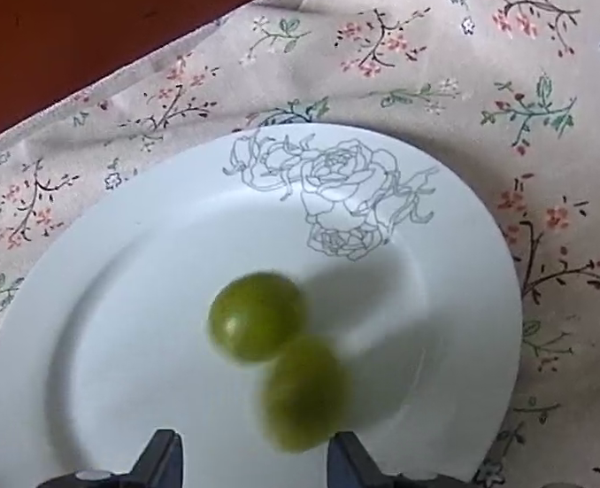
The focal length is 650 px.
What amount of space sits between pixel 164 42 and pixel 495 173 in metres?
0.215

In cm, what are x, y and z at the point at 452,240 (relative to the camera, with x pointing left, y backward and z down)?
(-5.2, -22.3, -0.2)

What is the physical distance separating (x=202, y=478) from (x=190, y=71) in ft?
0.795

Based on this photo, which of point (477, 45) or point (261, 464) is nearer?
point (261, 464)

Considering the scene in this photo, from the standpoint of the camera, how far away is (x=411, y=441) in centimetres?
18.2

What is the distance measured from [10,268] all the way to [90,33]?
142 mm

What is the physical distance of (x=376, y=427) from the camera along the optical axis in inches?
7.62

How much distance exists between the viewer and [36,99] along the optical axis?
365 millimetres

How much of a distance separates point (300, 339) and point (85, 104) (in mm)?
234

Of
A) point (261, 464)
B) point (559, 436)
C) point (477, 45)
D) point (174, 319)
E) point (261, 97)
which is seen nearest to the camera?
point (559, 436)

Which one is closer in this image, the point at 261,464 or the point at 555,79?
the point at 261,464

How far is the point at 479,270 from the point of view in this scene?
211mm

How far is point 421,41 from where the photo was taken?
317mm

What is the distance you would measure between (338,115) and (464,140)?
5.8cm

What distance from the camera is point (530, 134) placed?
25.7cm

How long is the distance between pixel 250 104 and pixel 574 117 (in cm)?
16.0

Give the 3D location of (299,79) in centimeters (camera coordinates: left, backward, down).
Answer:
(0.0, -32.7, -8.3)

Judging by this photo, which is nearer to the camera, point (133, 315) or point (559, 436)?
point (559, 436)

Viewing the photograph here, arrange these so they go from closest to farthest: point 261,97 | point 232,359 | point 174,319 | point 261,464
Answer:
point 261,464
point 232,359
point 174,319
point 261,97

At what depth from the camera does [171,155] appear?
30.9cm

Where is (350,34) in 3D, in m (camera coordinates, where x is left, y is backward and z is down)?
(-0.027, -0.334, -0.110)

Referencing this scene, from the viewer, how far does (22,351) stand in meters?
0.250

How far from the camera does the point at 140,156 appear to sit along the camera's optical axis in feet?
1.038
